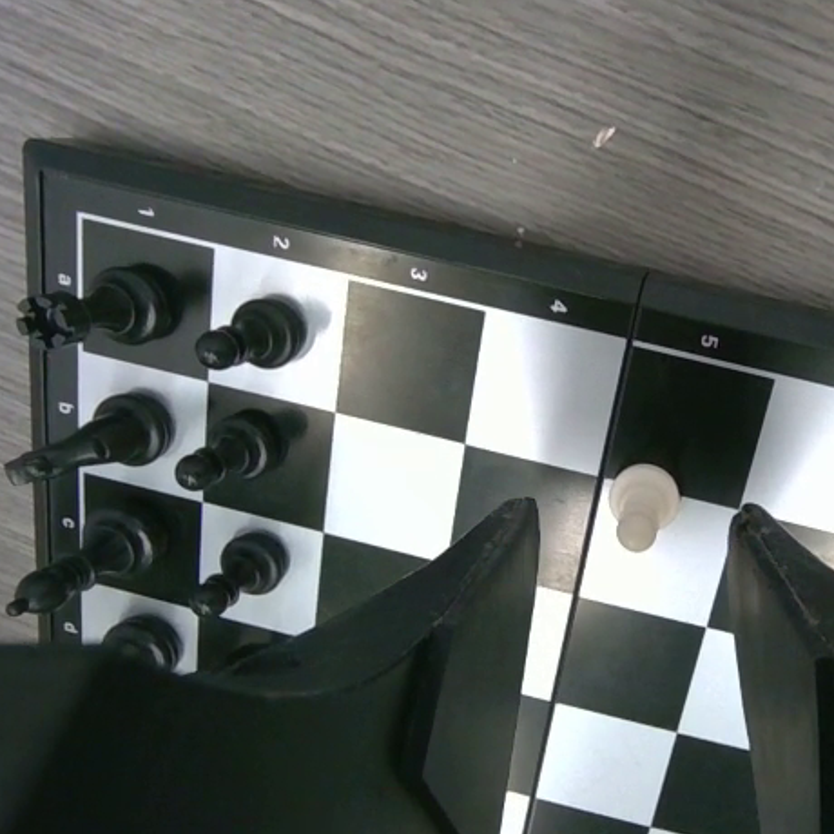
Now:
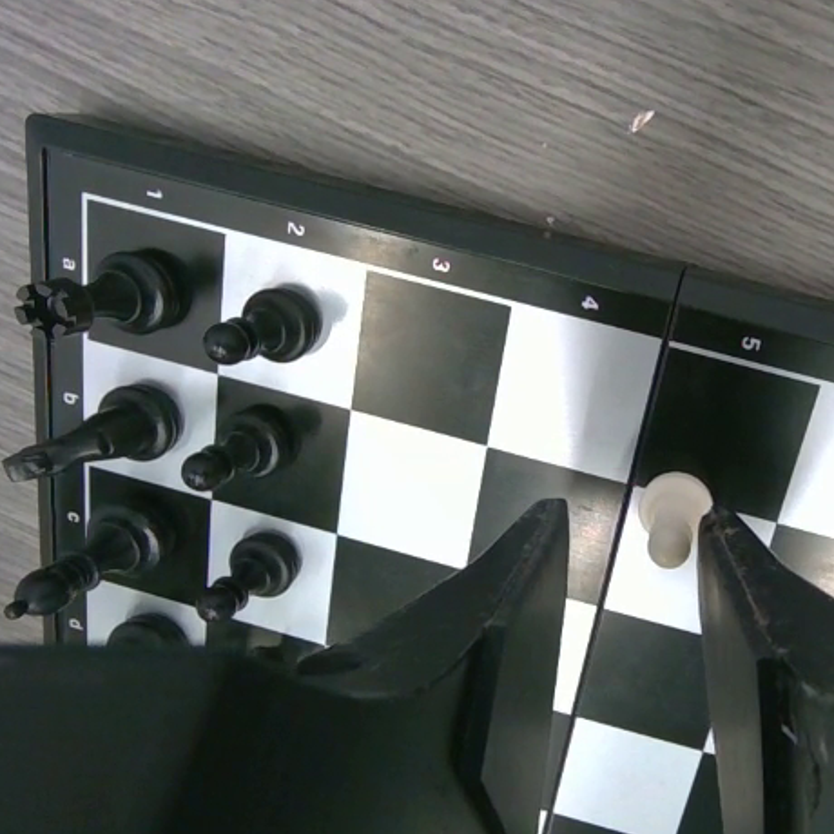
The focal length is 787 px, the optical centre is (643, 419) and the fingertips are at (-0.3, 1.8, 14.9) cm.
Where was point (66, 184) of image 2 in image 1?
[62, 204]
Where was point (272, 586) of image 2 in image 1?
[262, 583]
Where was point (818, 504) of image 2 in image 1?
[777, 492]
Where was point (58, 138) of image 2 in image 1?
[54, 161]
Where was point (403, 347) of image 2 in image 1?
[383, 352]
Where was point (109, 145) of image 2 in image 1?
[103, 167]
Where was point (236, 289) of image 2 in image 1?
[225, 299]
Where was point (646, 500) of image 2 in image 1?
[615, 491]
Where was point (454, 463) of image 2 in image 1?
[434, 461]
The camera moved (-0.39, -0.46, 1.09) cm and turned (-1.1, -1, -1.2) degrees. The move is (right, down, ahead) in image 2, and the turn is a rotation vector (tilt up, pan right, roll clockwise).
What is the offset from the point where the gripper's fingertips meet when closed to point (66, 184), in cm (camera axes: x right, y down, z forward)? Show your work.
Match in image 1: (62, 204)
Lens distortion: small
With the camera's turn undone = (62, 204) rotated by (1.1, 1, 1.2) degrees = (85, 179)
Parallax in x = 85 - 66 = 19 px
Pixels from centre = 85 - 643 = -558 px
Depth = (focal length × move right - pixels from centre × move ahead) / parallax = (787 × (-0.39) - (-558) × 1.09) / 19 = (-306.93 - (-608.22)) / 19 = 301.29 / 19 = 15.9 cm
Right of the camera ≈ -11.9 cm
Down from the camera ≈ -4.8 cm
Offset = (right, down, depth) - fingertips = (-11.9, -4.8, 15.9) - (-0.3, 1.8, 14.9) = (-11.6, -6.6, 1.0) cm
If I closed now, would that point be between the fingertips? no
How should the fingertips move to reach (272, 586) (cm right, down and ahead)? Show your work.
Match in image 1: (262, 583)
Lens distortion: small
With the camera's turn undone = (262, 583) rotated by (1.1, 1, 1.2) degrees = (277, 558)
Parallax in y = 558 - 586 = -28 px
Pixels from centre = 558 - 419 = 139 px
Depth = (focal length × move down - pixels from centre × move ahead) / parallax = (787 × (-0.46) - 139 × 1.09) / (-28) = (-362.02 - 151.51) / (-28) = -513.53 / (-28) = 18.3 cm
Right of the camera = (x - centre x) × depth / focal length = (272 - 643) × 18.3 / 787 = -8.6 cm
Down from the camera = (y - centre y) × depth / focal length = (586 - 419) × 18.3 / 787 = 3.9 cm
Offset = (right, down, depth) - fingertips = (-8.6, 3.9, 18.3) - (-0.3, 1.8, 14.9) = (-8.3, 2.1, 3.4) cm
If I closed now, would that point be between the fingertips? no
